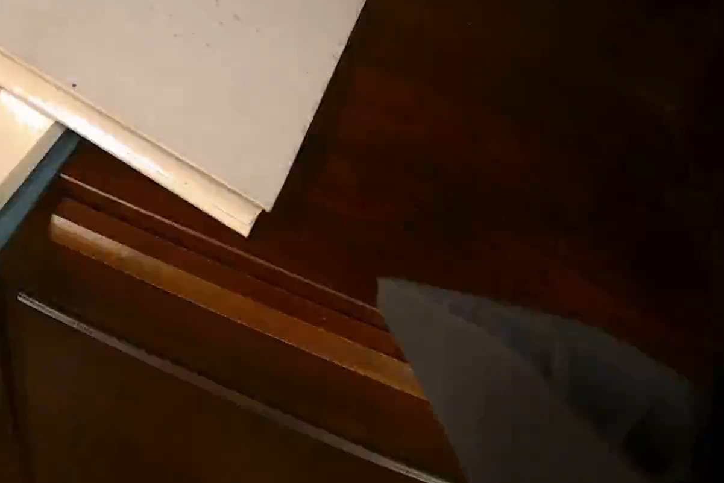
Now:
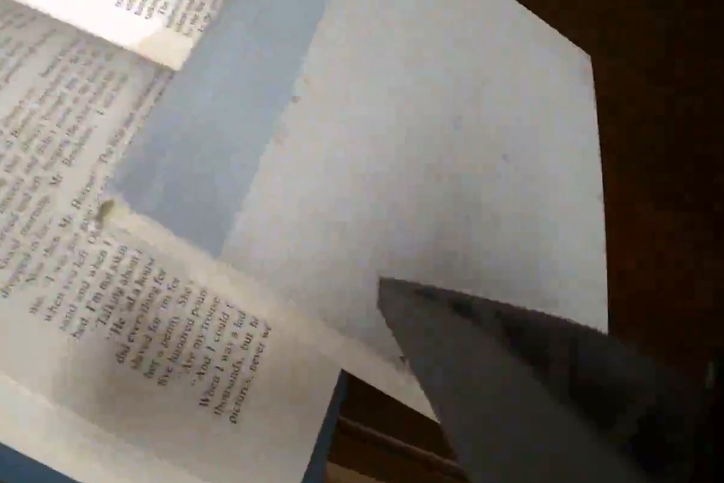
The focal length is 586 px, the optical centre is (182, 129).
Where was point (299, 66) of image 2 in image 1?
out of view
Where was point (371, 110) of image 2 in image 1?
out of view
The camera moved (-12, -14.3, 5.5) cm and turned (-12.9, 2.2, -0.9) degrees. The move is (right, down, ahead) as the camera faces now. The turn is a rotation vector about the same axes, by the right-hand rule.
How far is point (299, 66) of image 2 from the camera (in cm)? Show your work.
Match in image 1: out of view, so can't triangulate
Depth by eye: about 22.5 cm
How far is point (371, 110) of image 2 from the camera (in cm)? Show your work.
Match in image 1: out of view, so can't triangulate
Depth by eye: about 22.4 cm
